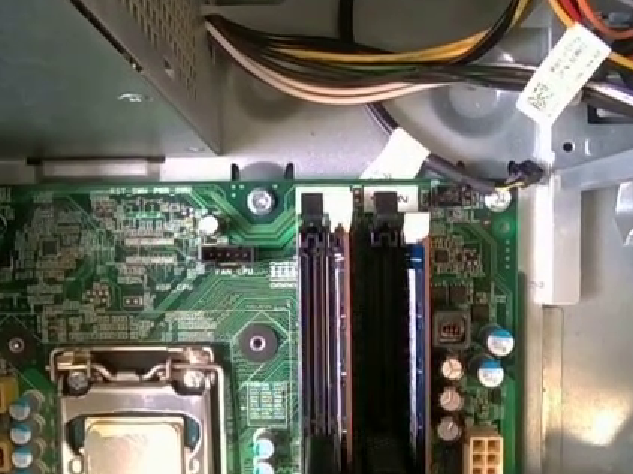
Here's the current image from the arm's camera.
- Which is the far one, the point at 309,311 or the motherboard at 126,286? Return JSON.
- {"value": "motherboard at 126,286"}
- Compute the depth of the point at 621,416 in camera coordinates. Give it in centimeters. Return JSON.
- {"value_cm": 19.9}
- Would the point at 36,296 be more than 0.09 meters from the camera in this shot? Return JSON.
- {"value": true}
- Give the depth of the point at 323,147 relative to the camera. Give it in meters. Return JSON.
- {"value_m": 0.191}
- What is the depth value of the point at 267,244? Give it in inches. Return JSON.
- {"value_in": 7.1}
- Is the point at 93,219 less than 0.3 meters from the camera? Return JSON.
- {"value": true}
